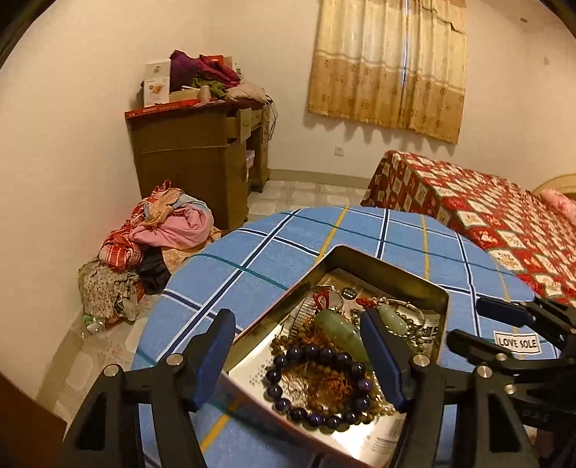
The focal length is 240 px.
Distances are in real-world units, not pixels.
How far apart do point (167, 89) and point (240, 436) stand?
1.329 meters

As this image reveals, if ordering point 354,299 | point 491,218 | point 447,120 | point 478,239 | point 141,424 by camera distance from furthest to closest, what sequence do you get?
point 447,120 → point 491,218 → point 478,239 → point 354,299 → point 141,424

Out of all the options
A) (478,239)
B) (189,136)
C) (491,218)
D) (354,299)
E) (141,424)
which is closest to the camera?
(141,424)

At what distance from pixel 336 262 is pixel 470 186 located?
3.144 feet

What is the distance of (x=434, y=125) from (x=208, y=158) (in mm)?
1975

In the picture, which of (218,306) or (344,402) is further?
(218,306)

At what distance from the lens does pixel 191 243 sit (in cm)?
100.3

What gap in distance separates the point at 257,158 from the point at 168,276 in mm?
1234

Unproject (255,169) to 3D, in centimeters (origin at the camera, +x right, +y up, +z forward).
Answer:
(-27.3, 54.0, 190.1)

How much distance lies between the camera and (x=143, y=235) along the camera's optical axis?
0.900 m

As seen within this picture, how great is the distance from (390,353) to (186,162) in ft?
3.949

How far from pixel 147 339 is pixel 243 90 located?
1498 mm

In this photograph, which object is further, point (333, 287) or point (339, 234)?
point (339, 234)

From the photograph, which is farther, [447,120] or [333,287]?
[447,120]

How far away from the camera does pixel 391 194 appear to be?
3.736 ft

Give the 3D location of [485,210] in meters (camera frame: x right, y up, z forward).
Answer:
(0.629, 0.093, 0.551)

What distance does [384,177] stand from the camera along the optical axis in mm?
1273

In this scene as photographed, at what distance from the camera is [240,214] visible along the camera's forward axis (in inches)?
55.12

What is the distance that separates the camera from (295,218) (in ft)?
1.277

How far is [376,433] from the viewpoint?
0.124 metres

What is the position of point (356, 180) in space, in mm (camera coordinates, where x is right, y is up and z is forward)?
(669, 534, 2210)

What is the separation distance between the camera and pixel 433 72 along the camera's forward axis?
1.428 meters

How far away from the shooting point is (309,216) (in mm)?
398
